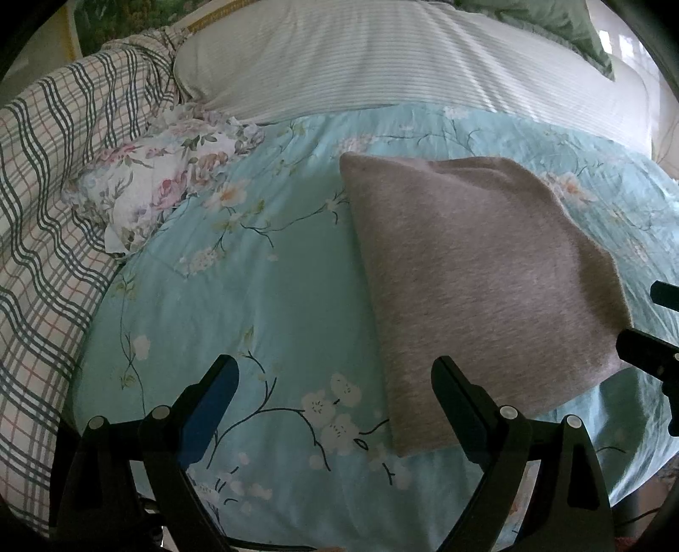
At which pixel can you see the grey garment, and how far away, in cm? Don't guess: give null if it isn't shown.
<475, 275>, 17.8 cm

Can you tell if the spot at <319, 226> is more than 60 cm away from the camera? Answer yes or no.
no

Which would the camera see as farther away: the spot at <509, 353> or the spot at <192, 249>? Reply in plain English.
The spot at <192, 249> is further.

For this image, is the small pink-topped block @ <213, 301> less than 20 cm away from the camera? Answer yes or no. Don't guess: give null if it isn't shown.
null

Find a bed. Give the pixel, then the depth in cm. Don't guess: give null if it isn't shown.
<264, 306>, 24.8 cm

Where in the image do you see a striped pillow, and how far from the camera (in cm)? Don't guess: give null if it isn't shown.
<381, 64>, 41.6 cm

the depth at the floral cloth @ <161, 170>? Answer in cm. Reply in plain English. Don't guess: give null if it isn't shown.
I'd say 41.2 cm.

